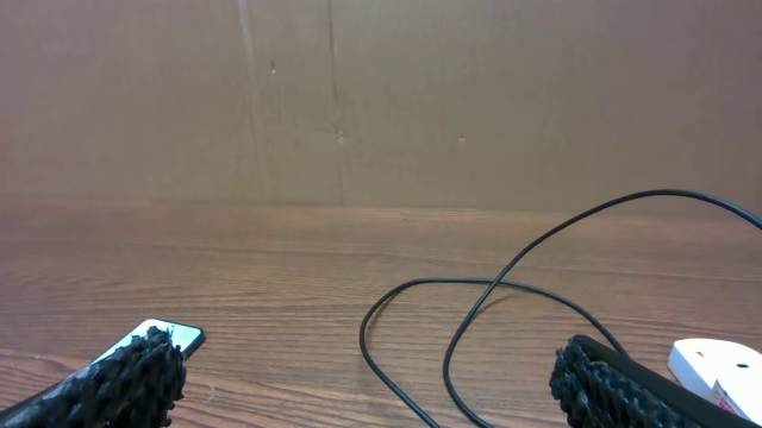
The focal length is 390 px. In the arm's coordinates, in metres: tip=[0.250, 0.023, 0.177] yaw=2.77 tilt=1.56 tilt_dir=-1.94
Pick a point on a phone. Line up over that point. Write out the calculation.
Phone: pixel (186, 334)
Going straight down, the gripper lands: below the picture
Gap right in the picture ~ -0.193 m
Gap up in the picture ~ 0.212 m
Picture right, in the arm's axes = (cos(yaw), sin(yaw)) = (cos(2.77), sin(2.77)) = (-0.932, 0.363)
Picture up, in the arm's axes = (-sin(yaw), cos(yaw)) = (-0.363, -0.932)
Move = gap right * picture right + gap up * picture up = -0.193 * (-0.932, 0.363) + 0.212 * (-0.363, -0.932) = (0.103, -0.268) m
Target = tip + move = (0.250, 0.023) + (0.103, -0.268) = (0.353, -0.245) m
Length of the move = sqrt(0.103**2 + (-0.268)**2) = 0.287 m
Lined up before moving (within 0.02 m)? 0.287 >= 0.02, so no
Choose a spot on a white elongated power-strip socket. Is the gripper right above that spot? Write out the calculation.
White elongated power-strip socket: pixel (716, 366)
Going straight down, the gripper lands: below the picture
Gap right in the picture ~ 0.246 m
Gap up in the picture ~ 0.142 m
Picture right, in the arm's axes = (cos(yaw), sin(yaw)) = (cos(2.77), sin(2.77)) = (-0.932, 0.363)
Picture up, in the arm's axes = (-sin(yaw), cos(yaw)) = (-0.363, -0.932)
Move = gap right * picture right + gap up * picture up = 0.246 * (-0.932, 0.363) + 0.142 * (-0.363, -0.932) = (-0.281, -0.043) m
Target = tip + move = (0.250, 0.023) + (-0.281, -0.043) = (-0.031, -0.020) m
Length of the move = sqrt((-0.281)**2 + (-0.043)**2) = 0.284 m
Lined up (within 0.02 m)? 0.284 >= 0.02, so no
